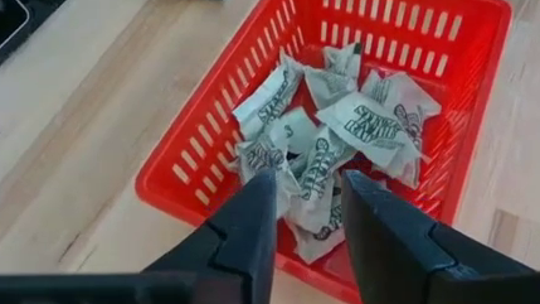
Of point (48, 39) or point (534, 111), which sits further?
point (48, 39)

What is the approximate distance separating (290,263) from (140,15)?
224mm

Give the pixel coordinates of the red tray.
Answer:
(470,87)

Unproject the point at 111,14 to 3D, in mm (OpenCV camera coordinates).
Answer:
(-115, -100, 294)

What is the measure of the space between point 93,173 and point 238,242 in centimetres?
19.0

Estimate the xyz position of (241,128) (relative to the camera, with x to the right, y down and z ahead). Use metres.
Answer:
(-0.014, -0.012, 0.206)

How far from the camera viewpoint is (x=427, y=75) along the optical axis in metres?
0.23

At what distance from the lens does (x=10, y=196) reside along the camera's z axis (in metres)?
0.23

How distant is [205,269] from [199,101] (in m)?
0.12

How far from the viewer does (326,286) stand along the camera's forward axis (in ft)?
0.46

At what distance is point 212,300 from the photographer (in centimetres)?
4.8

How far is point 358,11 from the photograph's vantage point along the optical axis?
22.1cm

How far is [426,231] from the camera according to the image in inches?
2.76

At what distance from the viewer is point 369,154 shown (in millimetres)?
190

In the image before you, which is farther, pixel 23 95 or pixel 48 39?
pixel 48 39

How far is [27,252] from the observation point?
0.22 m

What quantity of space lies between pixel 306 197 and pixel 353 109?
0.178 feet
